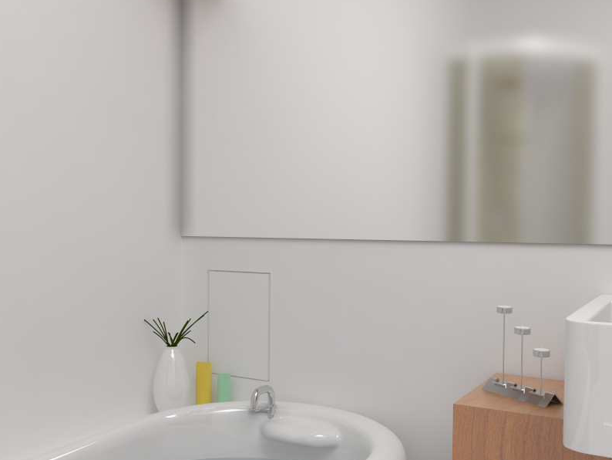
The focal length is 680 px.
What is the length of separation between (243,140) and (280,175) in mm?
178

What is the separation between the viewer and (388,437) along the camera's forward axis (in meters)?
1.66

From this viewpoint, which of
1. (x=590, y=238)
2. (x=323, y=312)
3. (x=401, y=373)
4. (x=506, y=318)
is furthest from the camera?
(x=323, y=312)

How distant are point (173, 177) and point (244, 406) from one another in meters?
0.77

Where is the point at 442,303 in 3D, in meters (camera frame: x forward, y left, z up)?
(1.81, -0.36, -0.20)

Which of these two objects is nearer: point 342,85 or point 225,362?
point 342,85

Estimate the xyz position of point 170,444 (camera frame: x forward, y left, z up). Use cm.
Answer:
(183, 36, -58)

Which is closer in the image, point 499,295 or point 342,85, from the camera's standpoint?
point 499,295

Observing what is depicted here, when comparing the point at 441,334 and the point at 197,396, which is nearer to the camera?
the point at 441,334

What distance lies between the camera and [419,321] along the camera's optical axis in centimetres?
184

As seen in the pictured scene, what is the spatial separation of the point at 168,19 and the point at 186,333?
38.9 inches

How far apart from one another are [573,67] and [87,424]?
1.58 metres

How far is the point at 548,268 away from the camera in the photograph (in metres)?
1.68

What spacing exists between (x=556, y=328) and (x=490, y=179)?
0.40 meters

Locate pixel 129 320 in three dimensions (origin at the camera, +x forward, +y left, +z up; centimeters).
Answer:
(204, 53, -27)

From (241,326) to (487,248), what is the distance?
0.81 metres

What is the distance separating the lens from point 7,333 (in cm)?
168

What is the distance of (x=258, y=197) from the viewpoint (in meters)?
2.09

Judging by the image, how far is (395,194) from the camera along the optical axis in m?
1.87

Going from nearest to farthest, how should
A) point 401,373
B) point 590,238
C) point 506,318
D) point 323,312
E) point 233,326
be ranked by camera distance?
point 590,238 < point 506,318 < point 401,373 < point 323,312 < point 233,326

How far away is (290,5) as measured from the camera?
204 centimetres

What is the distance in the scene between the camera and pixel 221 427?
6.27 feet

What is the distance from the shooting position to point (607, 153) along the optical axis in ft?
5.26
